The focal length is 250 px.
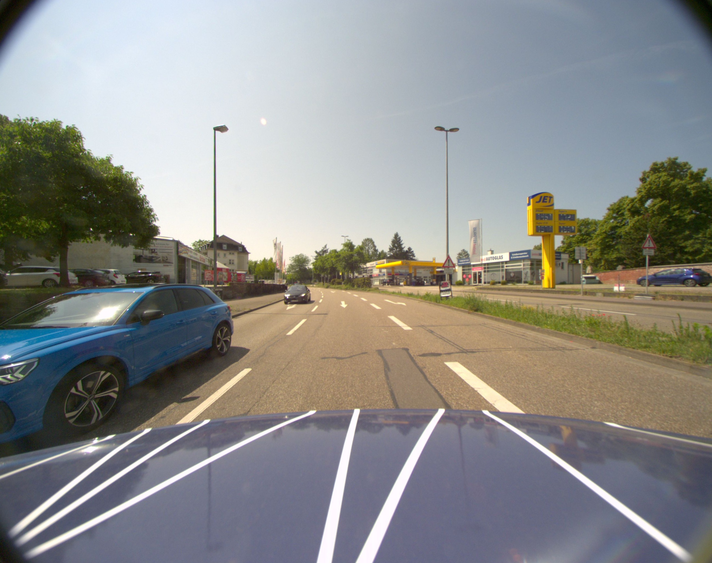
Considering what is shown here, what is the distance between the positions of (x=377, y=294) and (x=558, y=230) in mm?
17117

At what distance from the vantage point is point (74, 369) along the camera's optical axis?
102 inches

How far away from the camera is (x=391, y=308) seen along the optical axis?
14785 millimetres

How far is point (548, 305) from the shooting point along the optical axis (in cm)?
1386

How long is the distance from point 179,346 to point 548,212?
84.5ft

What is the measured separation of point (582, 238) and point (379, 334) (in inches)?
3191

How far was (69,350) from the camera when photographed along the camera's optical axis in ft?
8.87

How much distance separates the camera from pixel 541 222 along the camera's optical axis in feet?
67.2

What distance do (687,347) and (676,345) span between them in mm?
207

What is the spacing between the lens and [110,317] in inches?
166

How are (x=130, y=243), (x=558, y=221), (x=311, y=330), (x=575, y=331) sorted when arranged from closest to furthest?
(x=575, y=331)
(x=311, y=330)
(x=130, y=243)
(x=558, y=221)

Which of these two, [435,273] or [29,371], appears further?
[435,273]

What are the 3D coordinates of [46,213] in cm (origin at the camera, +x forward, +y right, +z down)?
(1121, -1392, -318)

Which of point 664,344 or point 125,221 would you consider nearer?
point 664,344

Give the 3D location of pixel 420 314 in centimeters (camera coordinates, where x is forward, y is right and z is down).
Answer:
(1201, 304, 142)

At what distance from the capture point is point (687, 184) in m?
35.7

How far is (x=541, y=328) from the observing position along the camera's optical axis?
7.13 m

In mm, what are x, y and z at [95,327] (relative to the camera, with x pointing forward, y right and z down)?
(4025, -4212, 700)

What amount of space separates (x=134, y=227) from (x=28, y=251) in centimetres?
1934

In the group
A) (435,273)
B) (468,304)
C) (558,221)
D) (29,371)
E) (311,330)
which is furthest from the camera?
(435,273)

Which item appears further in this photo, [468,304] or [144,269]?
[144,269]

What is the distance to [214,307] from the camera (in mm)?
5542

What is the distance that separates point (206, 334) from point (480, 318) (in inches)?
362
